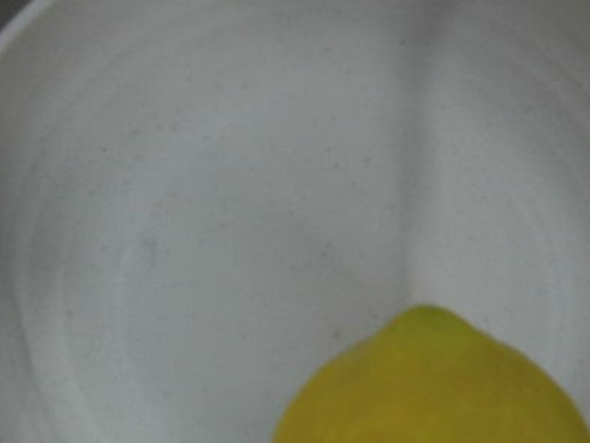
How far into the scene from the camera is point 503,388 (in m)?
0.10

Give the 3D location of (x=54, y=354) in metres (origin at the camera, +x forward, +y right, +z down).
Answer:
(0.188, -0.063, 0.035)

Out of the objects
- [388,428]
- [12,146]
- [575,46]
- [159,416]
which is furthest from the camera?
[159,416]

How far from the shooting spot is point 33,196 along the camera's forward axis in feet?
0.58

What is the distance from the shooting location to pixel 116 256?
0.18 m

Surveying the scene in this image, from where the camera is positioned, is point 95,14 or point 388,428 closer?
point 388,428

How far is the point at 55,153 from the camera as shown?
0.17 m

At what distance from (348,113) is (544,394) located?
0.09 meters

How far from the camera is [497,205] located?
170mm

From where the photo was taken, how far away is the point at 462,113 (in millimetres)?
166

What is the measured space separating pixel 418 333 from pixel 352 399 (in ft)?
0.05

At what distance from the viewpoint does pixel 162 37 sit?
0.16 meters

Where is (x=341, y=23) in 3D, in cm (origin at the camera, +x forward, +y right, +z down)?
(16.3, 1.1, -4.6)

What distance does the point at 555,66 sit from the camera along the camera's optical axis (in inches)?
6.09

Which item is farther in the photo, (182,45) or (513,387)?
(182,45)

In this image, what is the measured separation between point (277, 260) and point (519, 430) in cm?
9.3

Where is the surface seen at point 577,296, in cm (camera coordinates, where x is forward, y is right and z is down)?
(17.2, 7.3, 1.9)

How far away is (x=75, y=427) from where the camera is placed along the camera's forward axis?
0.629 ft

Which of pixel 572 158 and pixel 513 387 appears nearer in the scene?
pixel 513 387

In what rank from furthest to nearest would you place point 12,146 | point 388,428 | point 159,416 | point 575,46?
point 159,416 > point 12,146 > point 575,46 > point 388,428

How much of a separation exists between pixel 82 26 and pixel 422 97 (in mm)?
78

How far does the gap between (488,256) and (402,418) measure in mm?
84

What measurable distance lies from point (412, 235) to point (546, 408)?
74mm
